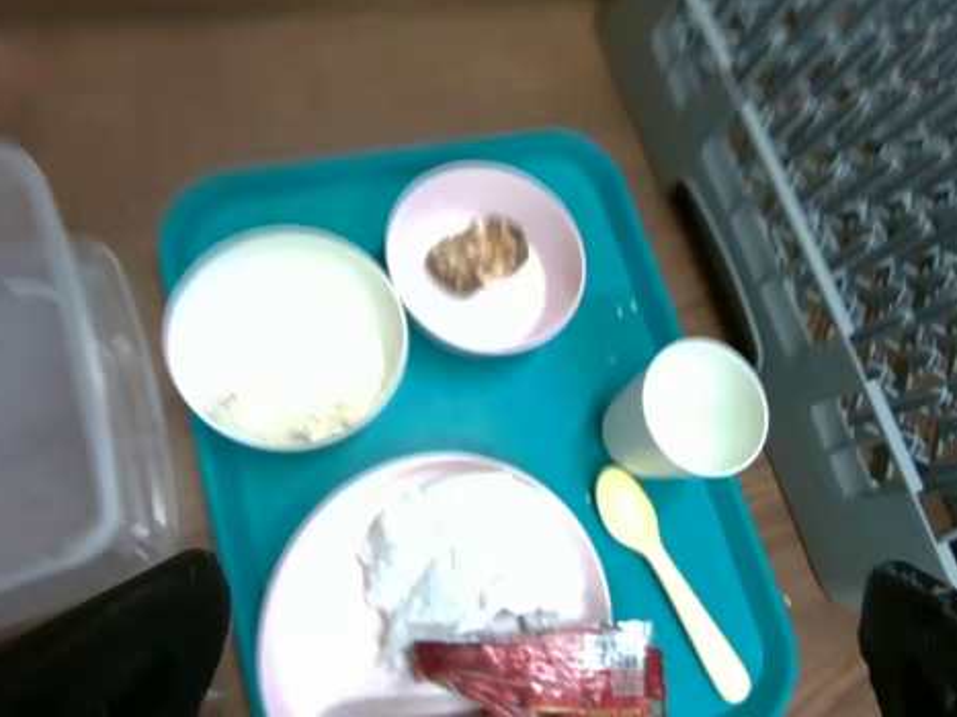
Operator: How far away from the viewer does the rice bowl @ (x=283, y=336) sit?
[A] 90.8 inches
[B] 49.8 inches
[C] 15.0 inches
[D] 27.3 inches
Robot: C
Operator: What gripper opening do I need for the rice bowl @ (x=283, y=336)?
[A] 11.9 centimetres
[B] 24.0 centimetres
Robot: A
